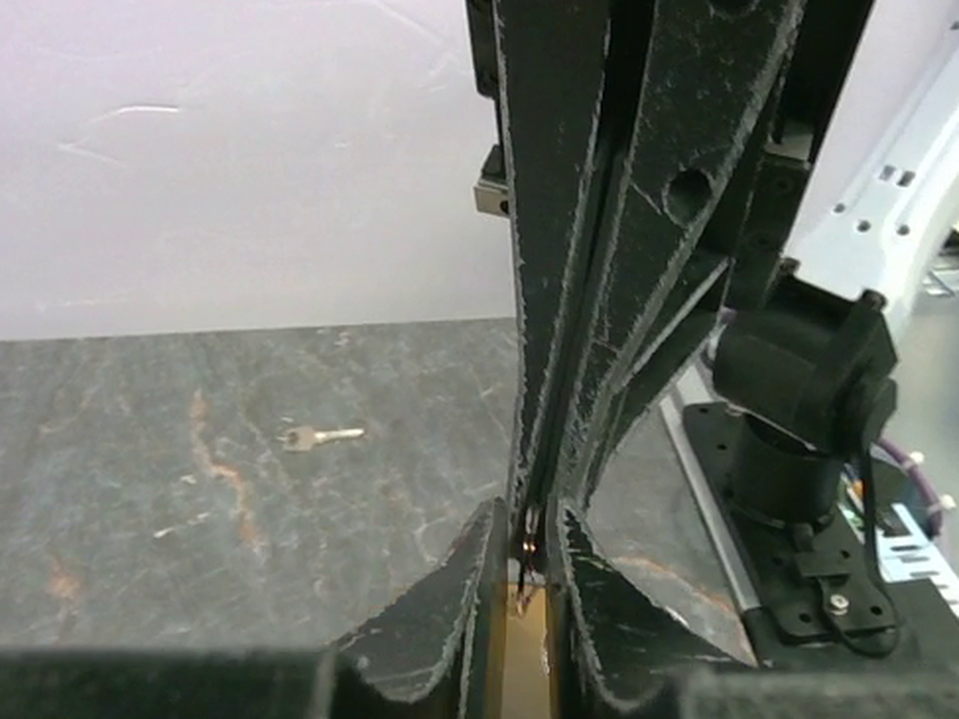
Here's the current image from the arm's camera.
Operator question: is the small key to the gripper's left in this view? yep
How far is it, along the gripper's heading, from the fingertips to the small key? 24.2 centimeters
